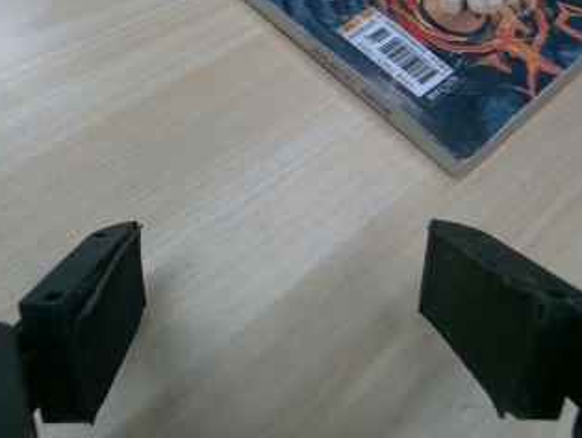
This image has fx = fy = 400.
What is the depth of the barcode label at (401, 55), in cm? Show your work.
True span ≈ 3.9 cm
Endpoints: (355, 18), (437, 85)
Span in pixels = √((437 − 355)² + (85 − 18)²) = 106 px
Distance from the camera = focal length × true span ÷ span in pixels = 400 × 3.9 ÷ 106 = 14.7 cm
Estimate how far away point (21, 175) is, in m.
0.124
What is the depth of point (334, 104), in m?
0.142
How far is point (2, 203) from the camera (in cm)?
12.0
